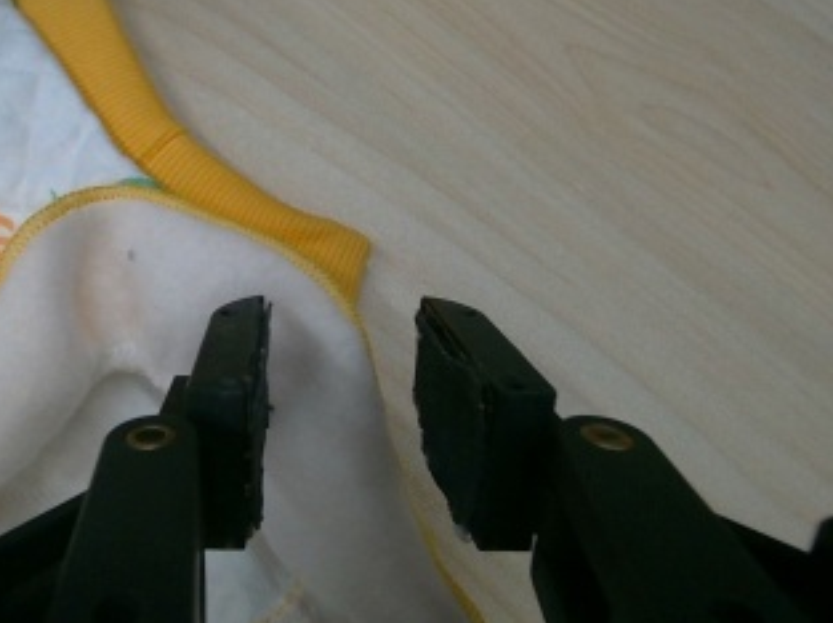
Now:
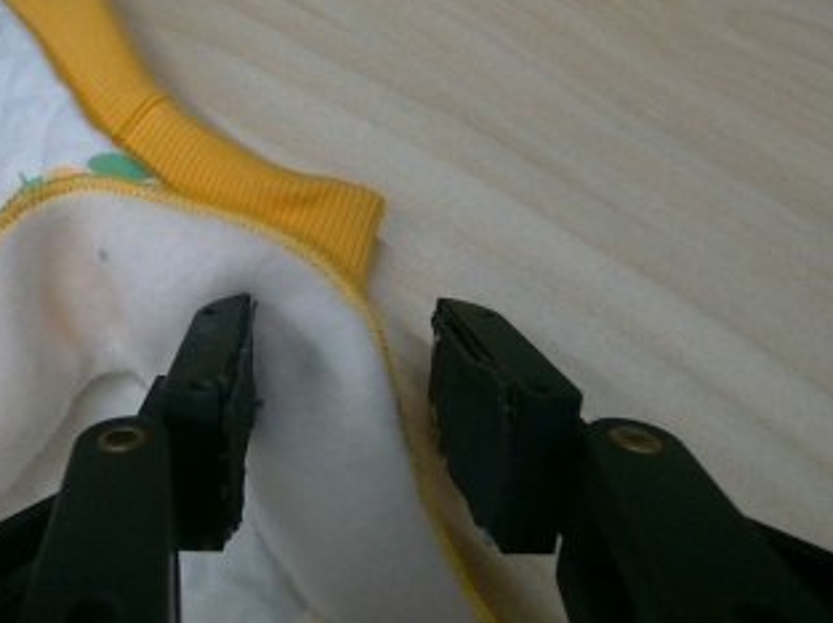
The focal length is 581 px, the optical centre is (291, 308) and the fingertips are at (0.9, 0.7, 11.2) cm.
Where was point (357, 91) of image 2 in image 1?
[332, 140]
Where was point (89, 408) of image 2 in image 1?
[98, 404]
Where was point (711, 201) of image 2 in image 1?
[617, 263]
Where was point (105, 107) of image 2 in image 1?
[128, 135]
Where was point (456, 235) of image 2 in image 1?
[409, 276]
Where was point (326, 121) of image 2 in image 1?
[303, 164]
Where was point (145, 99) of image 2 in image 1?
[165, 131]
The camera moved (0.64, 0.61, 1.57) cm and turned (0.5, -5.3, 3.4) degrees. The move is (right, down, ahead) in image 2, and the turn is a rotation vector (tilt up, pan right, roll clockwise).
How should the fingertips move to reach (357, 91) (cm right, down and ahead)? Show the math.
Match in image 1: (332, 140)
Lens distortion: small
Without the rotation = (332, 140) rotated by (-0.5, 5.3, -3.4) degrees = (376, 140)
Parallax in y = 140 − 91 = 49 px
Pixels from centre = 140 − 308 = -168 px
Depth = (focal length × move down − pixels from centre × move ahead) / parallax = (581 × 0.61 − (-168) × 1.57) / 49 = (354.41 − (-263.76)) / 49 = 618.17 / 49 = 12.6 cm
Right of the camera = (x − centre x) × depth / focal length = (357 − 291) × 12.6 / 581 = 1.4 cm
Down from the camera = (y − centre y) × depth / focal length = (91 − 308) × 12.6 / 581 = -4.7 cm
Offset = (right, down, depth) − fingertips = (1.4, -4.7, 12.6) − (0.9, 0.7, 11.2) = (0.5, -5.4, 1.4) cm
Between the fingers? no
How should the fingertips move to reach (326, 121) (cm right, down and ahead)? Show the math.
Match in image 1: (303, 164)
Lens distortion: small
Without the rotation = (303, 164) rotated by (-0.5, 5.3, -3.4) degrees = (348, 167)
Parallax in y = 167 − 121 = 46 px
Pixels from centre = 167 − 308 = -141 px
Depth = (focal length × move down − pixels from centre × move ahead) / parallax = (581 × 0.61 − (-141) × 1.57) / 46 = (354.41 − (-221.37)) / 46 = 575.78 / 46 = 12.5 cm
Right of the camera = (x − centre x) × depth / focal length = (326 − 291) × 12.5 / 581 = 0.8 cm
Down from the camera = (y − centre y) × depth / focal length = (121 − 308) × 12.5 / 581 = -4.0 cm
Offset = (right, down, depth) − fingertips = (0.8, -4.0, 12.5) − (0.9, 0.7, 11.2) = (-0.1, -4.7, 1.3) cm
Between the fingers? no
